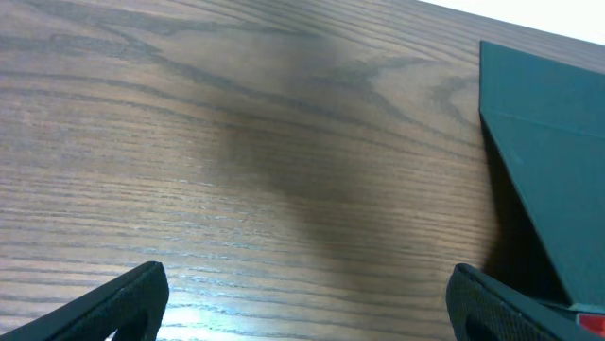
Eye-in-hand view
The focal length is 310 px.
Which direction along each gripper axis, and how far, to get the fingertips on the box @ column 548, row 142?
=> right by 24.5 cm, down by 3.6 cm and forward by 21.6 cm
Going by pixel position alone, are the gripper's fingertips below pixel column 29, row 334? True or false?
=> false
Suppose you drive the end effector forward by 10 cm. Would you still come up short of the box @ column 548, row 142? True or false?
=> true
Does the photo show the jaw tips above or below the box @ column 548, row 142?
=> below
